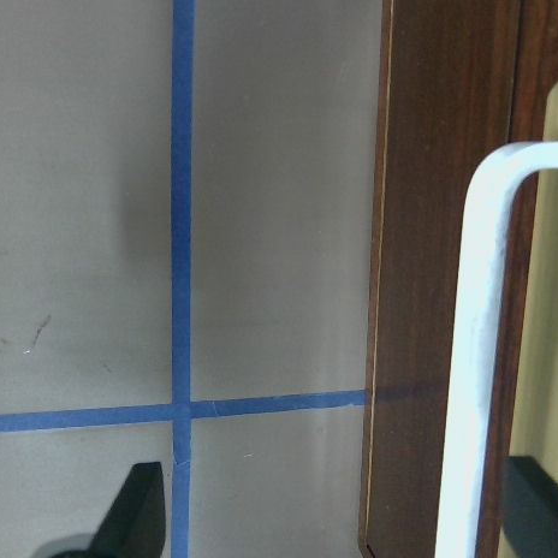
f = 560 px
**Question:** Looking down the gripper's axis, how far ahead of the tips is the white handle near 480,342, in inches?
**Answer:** 0.3 in

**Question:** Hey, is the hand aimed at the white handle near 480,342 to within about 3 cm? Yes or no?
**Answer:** No

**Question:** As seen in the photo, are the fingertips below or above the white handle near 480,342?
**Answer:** Below

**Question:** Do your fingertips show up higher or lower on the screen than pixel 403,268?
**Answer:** Lower

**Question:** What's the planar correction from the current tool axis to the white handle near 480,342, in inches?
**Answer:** 1.7 in right / 1.4 in up

